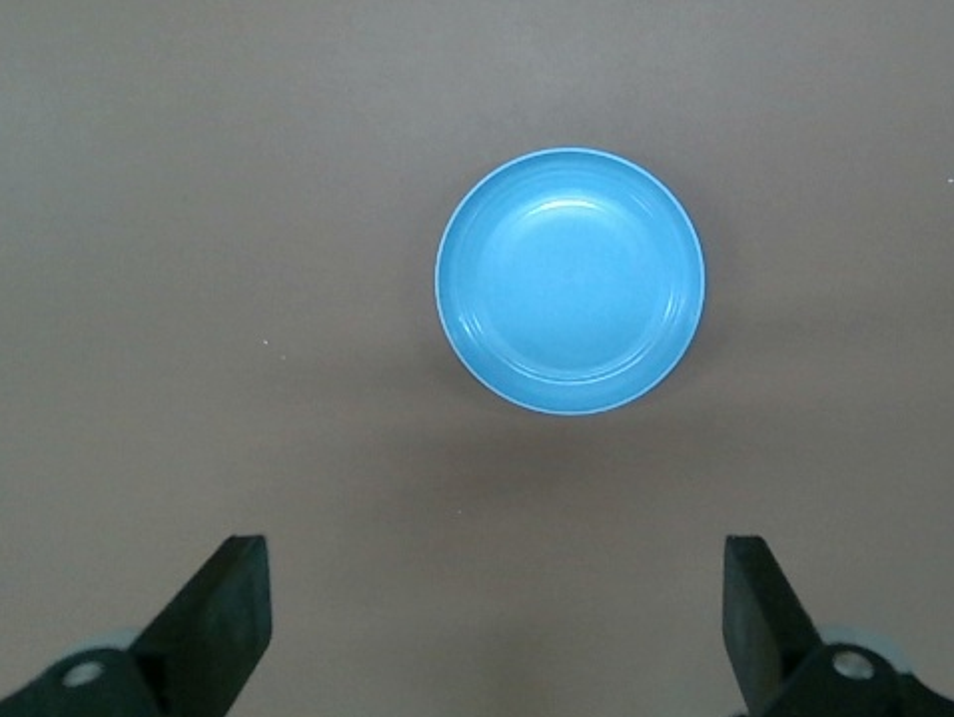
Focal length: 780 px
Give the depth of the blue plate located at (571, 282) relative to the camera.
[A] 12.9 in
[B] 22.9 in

[B] 22.9 in

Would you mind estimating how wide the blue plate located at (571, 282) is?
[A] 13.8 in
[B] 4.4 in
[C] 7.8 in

[C] 7.8 in

